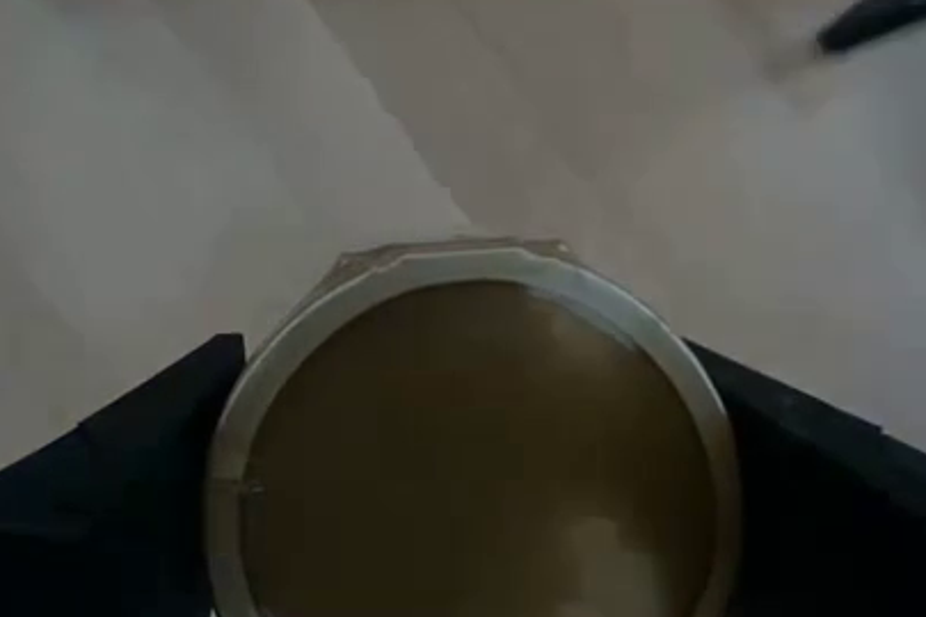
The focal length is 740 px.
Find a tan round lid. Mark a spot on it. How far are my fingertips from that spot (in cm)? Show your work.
Where the fingertips would meet: pixel (454, 362), depth ≈ 10.9 cm
Tan round lid: pixel (465, 494), depth ≈ 8.0 cm
Forward = object depth − fingertip depth = 8.0 − 10.9 = -2.9 cm
Right of the fingertips ≈ -0.2 cm
Down from the fingertips ≈ 1.0 cm
Straight-line distance = √(forward² + right² + down²) = √((-2.9)² + (-0.2)² + 1.0²) = 3.1 cm
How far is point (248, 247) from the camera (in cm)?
25.5
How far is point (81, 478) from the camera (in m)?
0.063
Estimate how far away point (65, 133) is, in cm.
24.6
